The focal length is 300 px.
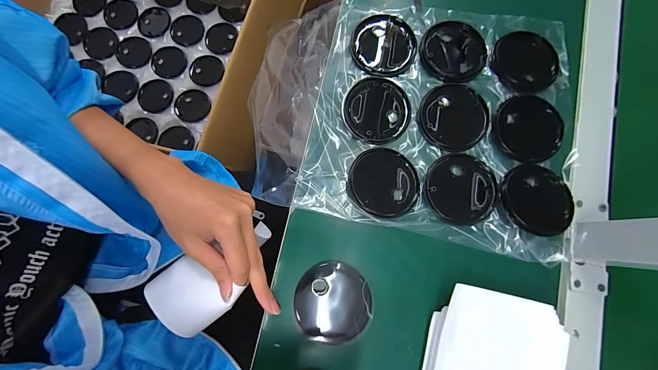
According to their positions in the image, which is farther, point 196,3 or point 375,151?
point 196,3

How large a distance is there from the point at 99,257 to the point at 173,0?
2.117ft

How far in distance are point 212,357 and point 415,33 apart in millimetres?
504

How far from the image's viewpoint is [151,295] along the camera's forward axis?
32.3cm

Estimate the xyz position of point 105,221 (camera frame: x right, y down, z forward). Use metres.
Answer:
(-0.191, 0.031, 0.257)

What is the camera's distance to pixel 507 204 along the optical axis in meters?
0.32

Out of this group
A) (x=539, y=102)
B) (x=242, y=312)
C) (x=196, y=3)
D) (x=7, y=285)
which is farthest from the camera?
(x=196, y=3)

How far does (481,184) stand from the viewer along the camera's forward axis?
32.8cm

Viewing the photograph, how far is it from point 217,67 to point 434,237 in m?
0.62

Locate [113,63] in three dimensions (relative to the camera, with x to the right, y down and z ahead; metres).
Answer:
(-0.490, -0.275, 0.679)

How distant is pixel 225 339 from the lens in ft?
1.44

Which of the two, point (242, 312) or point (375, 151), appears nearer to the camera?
point (375, 151)

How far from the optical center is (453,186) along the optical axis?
0.33 meters

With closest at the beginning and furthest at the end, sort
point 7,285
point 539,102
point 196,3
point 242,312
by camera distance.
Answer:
1. point 7,285
2. point 539,102
3. point 242,312
4. point 196,3

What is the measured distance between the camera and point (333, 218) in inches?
12.70

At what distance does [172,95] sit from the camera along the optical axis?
668mm

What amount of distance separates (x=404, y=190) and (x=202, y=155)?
0.31 m

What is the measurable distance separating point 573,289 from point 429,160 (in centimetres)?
19.8

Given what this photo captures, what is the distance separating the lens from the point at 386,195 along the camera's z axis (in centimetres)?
32.1

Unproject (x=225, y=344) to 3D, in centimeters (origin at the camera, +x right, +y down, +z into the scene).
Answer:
(-15.0, 23.3, 43.6)

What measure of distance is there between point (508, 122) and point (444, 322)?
231mm

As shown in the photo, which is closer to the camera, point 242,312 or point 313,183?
point 313,183

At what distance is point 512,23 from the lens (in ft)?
1.20
